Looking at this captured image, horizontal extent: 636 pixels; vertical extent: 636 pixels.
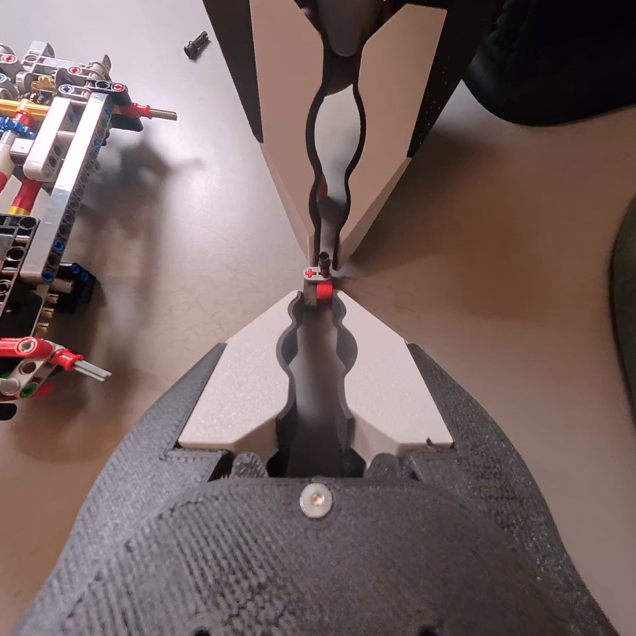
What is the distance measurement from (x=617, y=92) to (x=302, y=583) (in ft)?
0.992

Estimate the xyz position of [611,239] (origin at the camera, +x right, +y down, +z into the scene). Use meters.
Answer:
(0.175, -0.047, 0.160)

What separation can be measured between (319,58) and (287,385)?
0.369 ft

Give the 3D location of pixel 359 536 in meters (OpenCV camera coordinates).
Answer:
(0.007, 0.037, 0.046)

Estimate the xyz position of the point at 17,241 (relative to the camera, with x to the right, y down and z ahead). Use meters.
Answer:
(-0.134, -0.034, 0.119)

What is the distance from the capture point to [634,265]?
0.143 metres

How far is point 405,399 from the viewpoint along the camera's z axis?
75mm

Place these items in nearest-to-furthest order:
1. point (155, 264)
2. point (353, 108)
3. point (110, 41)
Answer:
point (155, 264)
point (353, 108)
point (110, 41)

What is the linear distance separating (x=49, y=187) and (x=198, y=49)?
156mm

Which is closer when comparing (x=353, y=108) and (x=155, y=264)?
(x=155, y=264)

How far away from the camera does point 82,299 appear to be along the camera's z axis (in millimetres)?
153

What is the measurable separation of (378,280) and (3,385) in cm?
17.2

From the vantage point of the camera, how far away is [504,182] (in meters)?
0.172

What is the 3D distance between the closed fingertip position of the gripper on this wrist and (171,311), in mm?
87

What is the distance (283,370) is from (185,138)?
197 mm

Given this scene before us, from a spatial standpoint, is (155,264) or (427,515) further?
(155,264)

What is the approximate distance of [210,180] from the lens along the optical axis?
0.180m

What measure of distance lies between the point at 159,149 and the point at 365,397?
21.9 cm

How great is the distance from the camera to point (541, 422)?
0.445 ft

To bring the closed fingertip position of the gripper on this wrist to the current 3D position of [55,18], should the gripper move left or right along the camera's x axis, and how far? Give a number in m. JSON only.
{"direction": "left", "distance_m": 0.221}

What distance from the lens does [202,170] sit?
18.2 cm

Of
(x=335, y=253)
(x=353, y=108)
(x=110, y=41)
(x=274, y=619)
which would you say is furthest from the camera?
(x=110, y=41)

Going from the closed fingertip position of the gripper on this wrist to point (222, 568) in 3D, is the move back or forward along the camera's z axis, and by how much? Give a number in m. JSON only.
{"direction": "back", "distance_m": 0.111}

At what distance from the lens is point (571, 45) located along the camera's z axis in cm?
17.2

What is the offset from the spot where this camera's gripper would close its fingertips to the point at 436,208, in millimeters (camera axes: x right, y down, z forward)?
(75, -55, 16)

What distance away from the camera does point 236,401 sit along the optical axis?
0.242ft
